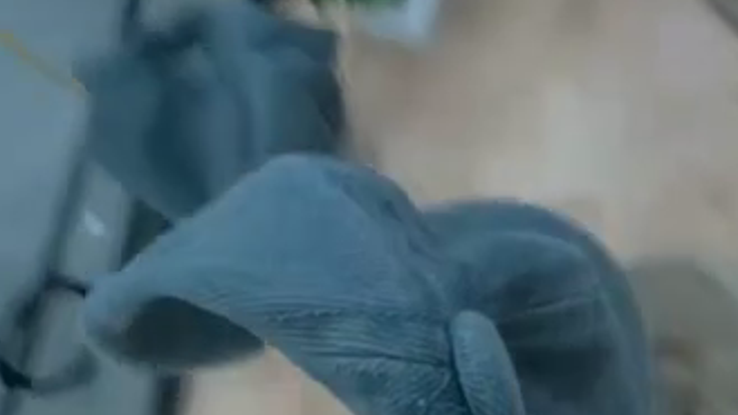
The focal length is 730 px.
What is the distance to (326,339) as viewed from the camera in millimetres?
98

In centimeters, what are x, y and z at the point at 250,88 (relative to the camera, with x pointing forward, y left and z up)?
(52.8, 8.4, 8.3)

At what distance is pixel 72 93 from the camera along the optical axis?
2.322 meters

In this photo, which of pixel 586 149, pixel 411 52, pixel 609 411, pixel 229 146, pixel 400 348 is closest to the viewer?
pixel 400 348

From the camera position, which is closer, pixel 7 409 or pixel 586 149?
pixel 586 149

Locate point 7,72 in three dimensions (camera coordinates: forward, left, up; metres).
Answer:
(2.520, 1.218, 0.448)

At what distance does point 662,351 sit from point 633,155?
16.5 cm

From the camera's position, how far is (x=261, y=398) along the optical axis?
0.588m

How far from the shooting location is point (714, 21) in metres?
0.605

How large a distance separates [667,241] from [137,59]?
413 mm

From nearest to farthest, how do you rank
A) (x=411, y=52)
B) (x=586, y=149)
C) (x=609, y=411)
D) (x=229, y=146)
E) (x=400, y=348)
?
(x=400, y=348), (x=609, y=411), (x=229, y=146), (x=586, y=149), (x=411, y=52)

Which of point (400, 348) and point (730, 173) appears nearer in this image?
point (400, 348)

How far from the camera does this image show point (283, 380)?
1.929ft

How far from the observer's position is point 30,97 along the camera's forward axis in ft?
7.864

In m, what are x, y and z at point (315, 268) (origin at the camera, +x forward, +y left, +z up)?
(0.104, 0.008, -0.009)

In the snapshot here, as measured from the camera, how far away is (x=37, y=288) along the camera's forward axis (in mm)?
1956

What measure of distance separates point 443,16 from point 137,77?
30.7 cm

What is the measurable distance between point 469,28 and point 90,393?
1399 millimetres

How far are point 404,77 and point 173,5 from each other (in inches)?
72.30

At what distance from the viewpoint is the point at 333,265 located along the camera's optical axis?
104 millimetres

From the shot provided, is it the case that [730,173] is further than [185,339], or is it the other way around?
[730,173]

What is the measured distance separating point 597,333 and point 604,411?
16 mm

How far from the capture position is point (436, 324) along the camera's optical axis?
0.317ft
